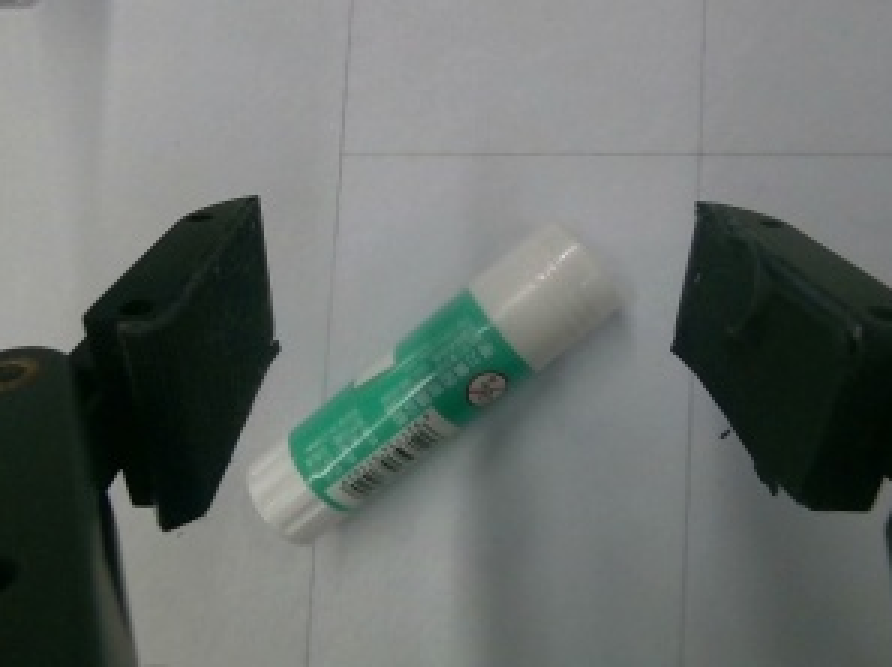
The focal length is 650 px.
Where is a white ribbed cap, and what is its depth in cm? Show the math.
Position in the image: (545, 292)
Endpoints: (499, 331), (594, 257)
Span in pixels = √((594 - 499)² + (331 - 257)²) = 120 px
Physical span ≈ 2.7 cm
Distance from the camera = focal length × physical span / span in pixels = 650 × 2.7 / 120 = 14.6 cm
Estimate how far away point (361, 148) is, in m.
0.18
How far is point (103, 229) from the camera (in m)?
0.20
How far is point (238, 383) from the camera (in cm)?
9.8
